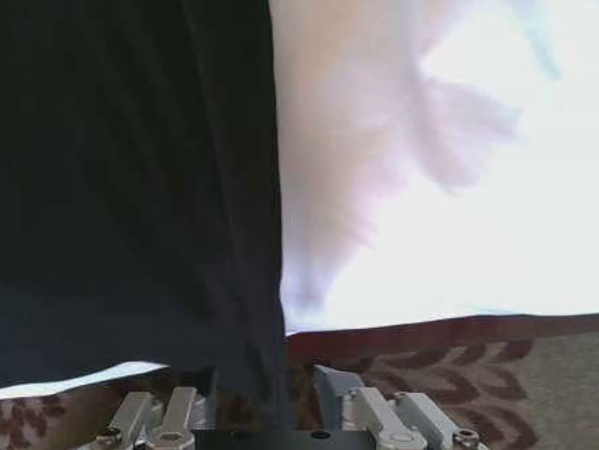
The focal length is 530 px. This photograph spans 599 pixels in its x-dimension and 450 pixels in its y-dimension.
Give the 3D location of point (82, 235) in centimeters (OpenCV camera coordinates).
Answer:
(-10.2, 0.5, 24.0)

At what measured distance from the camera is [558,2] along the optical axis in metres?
0.25

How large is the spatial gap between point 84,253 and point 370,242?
13.5 centimetres

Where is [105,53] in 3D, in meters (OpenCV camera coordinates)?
(-0.086, -0.076, 0.233)

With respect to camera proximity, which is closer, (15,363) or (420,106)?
(420,106)

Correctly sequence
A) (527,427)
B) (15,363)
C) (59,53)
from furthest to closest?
(527,427) → (15,363) → (59,53)

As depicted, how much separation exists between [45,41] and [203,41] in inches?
2.81

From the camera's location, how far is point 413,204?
0.25m

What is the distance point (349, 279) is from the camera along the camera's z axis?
26.4 cm

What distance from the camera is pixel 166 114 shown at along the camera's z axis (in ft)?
0.78

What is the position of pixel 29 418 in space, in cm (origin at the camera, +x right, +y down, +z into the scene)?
(-50.6, 36.2, 92.5)

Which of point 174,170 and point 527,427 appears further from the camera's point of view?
point 527,427

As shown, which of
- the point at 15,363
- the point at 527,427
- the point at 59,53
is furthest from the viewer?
the point at 527,427

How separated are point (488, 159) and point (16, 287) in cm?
22.5

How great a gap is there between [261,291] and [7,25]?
164 mm

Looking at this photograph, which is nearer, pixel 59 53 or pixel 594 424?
pixel 59 53

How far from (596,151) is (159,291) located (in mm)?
208

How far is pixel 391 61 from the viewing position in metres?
0.25

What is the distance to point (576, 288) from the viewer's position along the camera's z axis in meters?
0.28

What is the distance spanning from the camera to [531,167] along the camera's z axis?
25.0 centimetres

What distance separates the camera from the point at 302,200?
0.25 m

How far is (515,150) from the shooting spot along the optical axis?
9.75 inches

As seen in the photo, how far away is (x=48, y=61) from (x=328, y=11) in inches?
5.00
